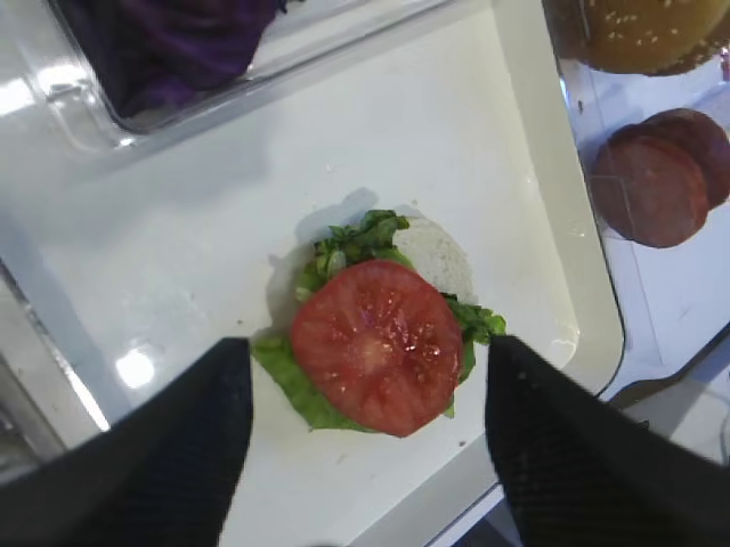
dist the surface at [459, 402] to the tomato slice at [376, 348]: 10 centimetres
foreground pick, the tomato slice at [376, 348] vs the surface at [459, 402]: the tomato slice at [376, 348]
the surface at [242, 268] range from camera: 23 centimetres
point-to-point distance the surface at [189, 148]–the surface at [232, 462]: 15 centimetres
the surface at [189, 148] depth value: 22 centimetres
the surface at [232, 462] depth: 10 centimetres
distance from camera to the surface at [602, 41]: 27 centimetres
